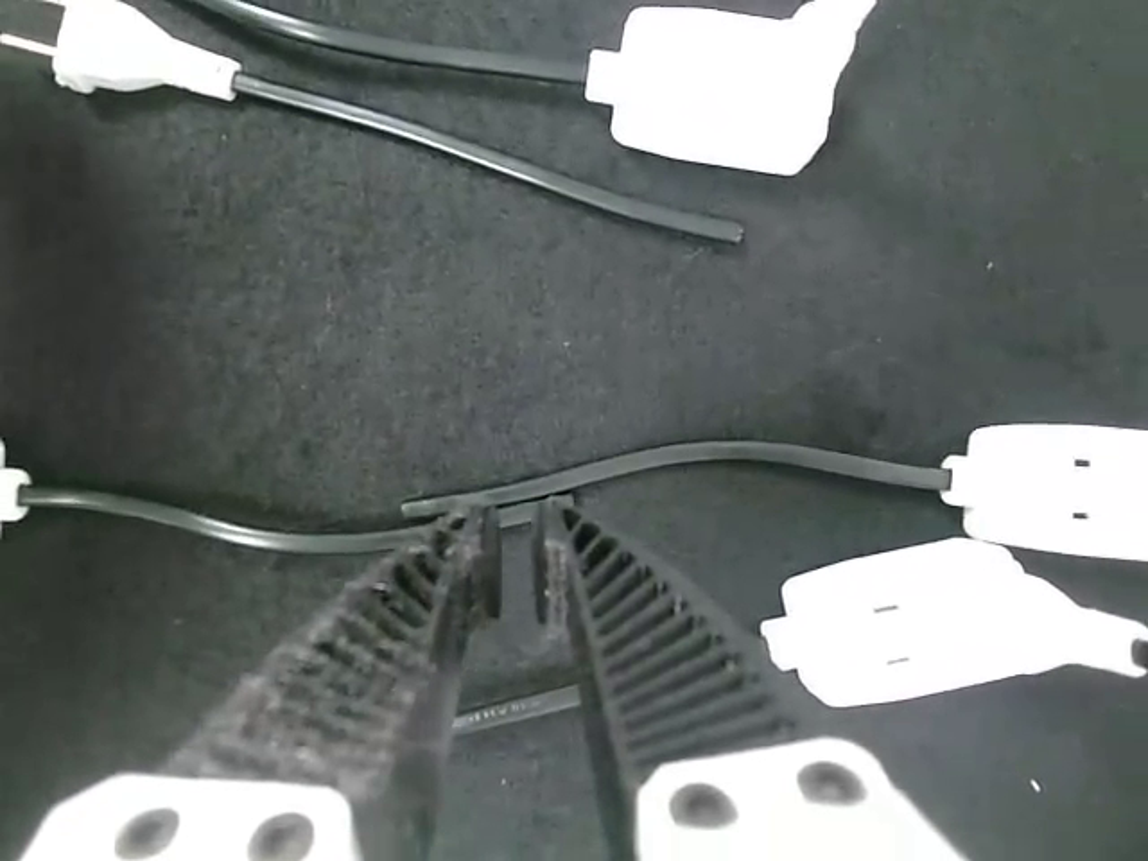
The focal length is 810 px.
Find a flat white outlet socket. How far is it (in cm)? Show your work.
Position in the image: (1057, 494)
Edges: (1043, 550), (1048, 424)
Apparent span = sqrt((1048 - 1043)^2 + (550 - 424)^2) = 126 px
True span: about 2.8 cm
Distance from the camera = focal length * true span / apparent span = 810 * 2.8 / 126 = 18.0 cm
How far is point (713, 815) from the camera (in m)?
0.077
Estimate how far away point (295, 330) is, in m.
0.201
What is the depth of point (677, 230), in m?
0.201
